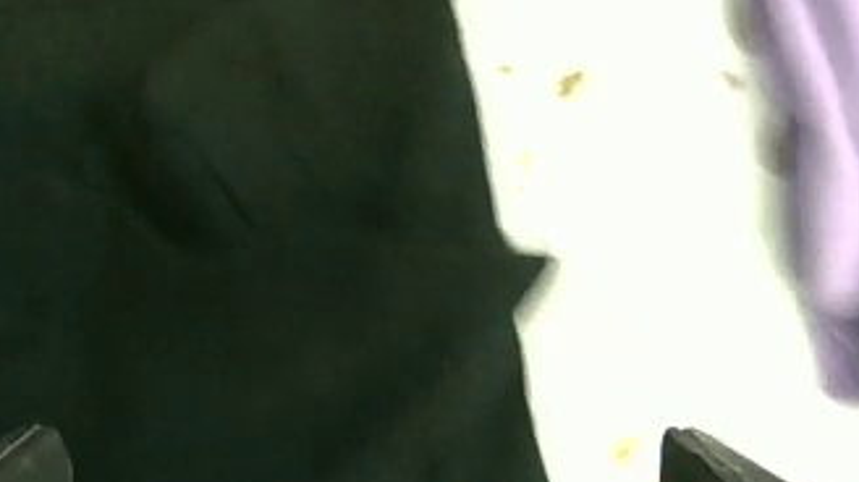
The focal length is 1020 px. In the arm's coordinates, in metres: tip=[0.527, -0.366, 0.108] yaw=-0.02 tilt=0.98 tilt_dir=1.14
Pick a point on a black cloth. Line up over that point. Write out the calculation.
Black cloth: at (87, 137)
Going straight down, the gripper lands at: (167, 399)
Offset right in the image ≈ -0.018 m
Offset up in the image ≈ 0.056 m
Image right, in the arm's axes = (cos(yaw), sin(yaw)) = (cos(-0.02), sin(-0.02)) = (1.000, -0.020)
Image up, in the arm's axes = (-sin(yaw), cos(yaw)) = (0.020, 1.000)
Move = offset right × image right + offset up × image up = -0.018 × (1.000, -0.020) + 0.056 × (0.020, 1.000) = (-0.017, 0.056) m
Goal = tip + move = (0.527, -0.366) + (-0.017, 0.056) = (0.510, -0.310) m
Length of the move = √((-0.017)² + 0.056²) = 0.059 m
Lined up to begin with (within 0.02 m)? 0.059 ≥ 0.02, so no
